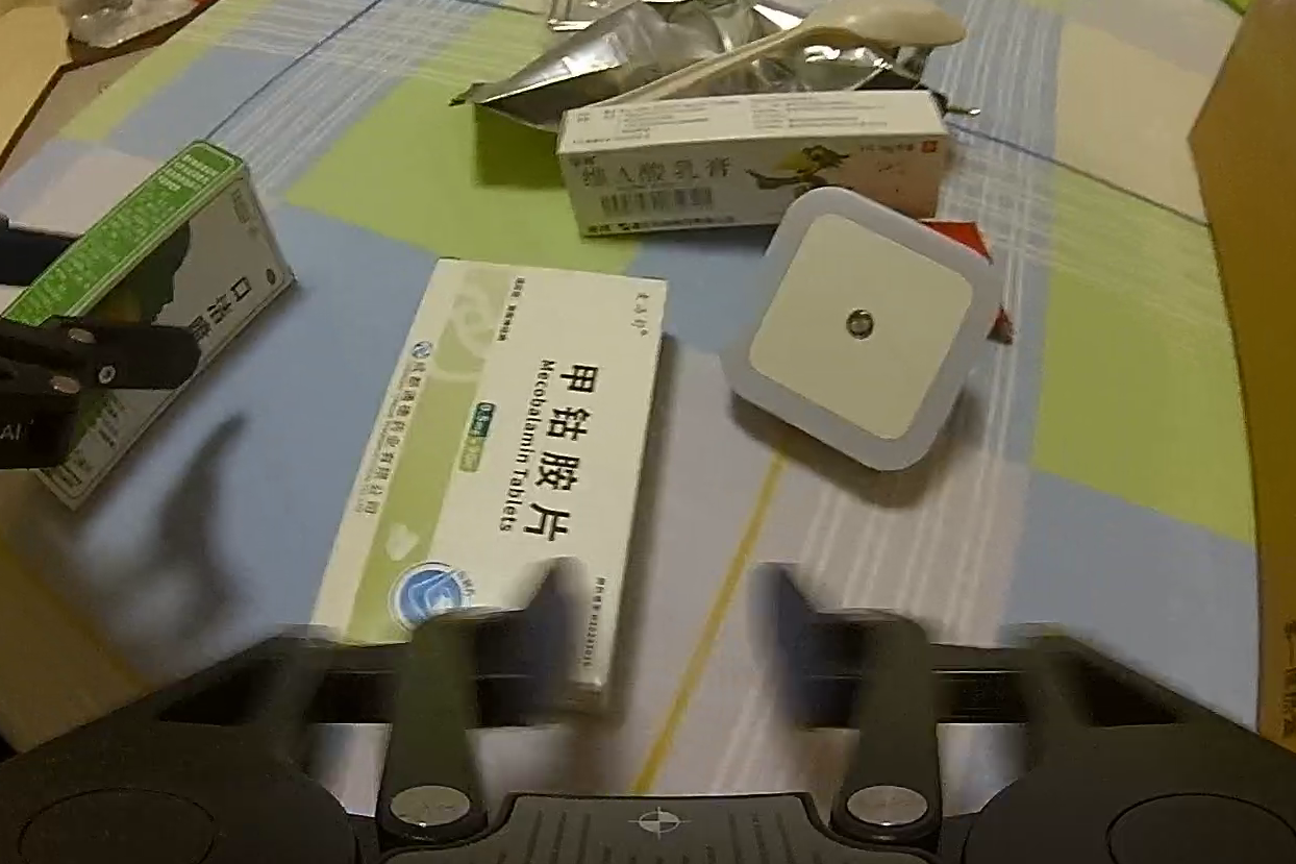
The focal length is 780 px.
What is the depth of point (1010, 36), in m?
0.376
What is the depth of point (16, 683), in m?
0.165
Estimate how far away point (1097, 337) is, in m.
0.253
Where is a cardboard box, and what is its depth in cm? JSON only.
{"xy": [702, 159], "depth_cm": 23.9}
